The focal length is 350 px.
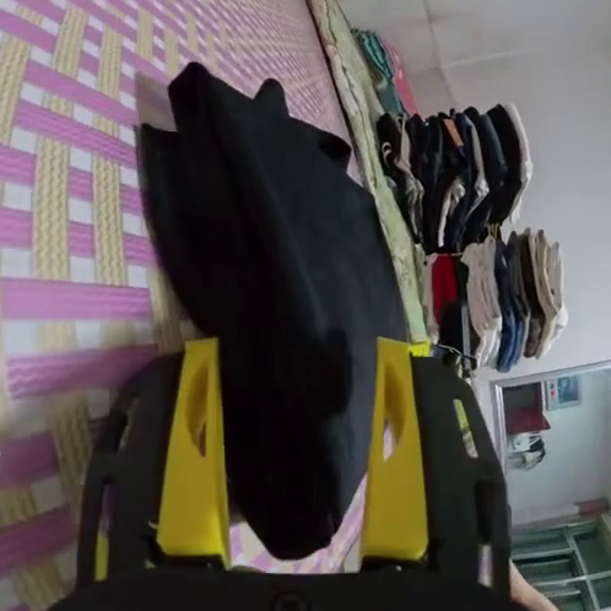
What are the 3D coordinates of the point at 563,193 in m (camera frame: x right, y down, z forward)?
(1.420, -0.655, 1.556)

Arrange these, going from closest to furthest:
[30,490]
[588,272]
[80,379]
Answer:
[30,490]
[80,379]
[588,272]

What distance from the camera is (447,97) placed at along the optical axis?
179.0 centimetres

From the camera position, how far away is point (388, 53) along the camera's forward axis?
1.525m

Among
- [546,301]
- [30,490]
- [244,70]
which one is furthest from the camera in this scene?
[546,301]

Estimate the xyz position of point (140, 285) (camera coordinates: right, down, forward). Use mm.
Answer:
(-68, -9, 134)

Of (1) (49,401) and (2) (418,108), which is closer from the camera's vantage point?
(1) (49,401)

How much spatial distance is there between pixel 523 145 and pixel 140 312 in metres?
1.050

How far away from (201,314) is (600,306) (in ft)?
7.059

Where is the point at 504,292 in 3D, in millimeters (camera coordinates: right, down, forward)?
(469, -38, 738)

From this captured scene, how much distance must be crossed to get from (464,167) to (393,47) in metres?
1.308

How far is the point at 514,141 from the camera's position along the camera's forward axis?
81.2 cm

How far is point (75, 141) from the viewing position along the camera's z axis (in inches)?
4.43

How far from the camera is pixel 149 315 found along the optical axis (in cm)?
13.5

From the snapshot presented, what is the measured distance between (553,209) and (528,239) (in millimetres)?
1210

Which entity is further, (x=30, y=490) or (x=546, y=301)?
(x=546, y=301)

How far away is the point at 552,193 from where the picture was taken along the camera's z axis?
1584mm

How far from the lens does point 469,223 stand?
1.002 m

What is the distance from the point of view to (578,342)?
5.141ft

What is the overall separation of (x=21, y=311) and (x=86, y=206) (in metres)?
0.049

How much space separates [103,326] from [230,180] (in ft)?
0.267

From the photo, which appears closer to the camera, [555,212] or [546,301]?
[546,301]

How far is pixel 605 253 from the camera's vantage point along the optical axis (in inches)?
57.96
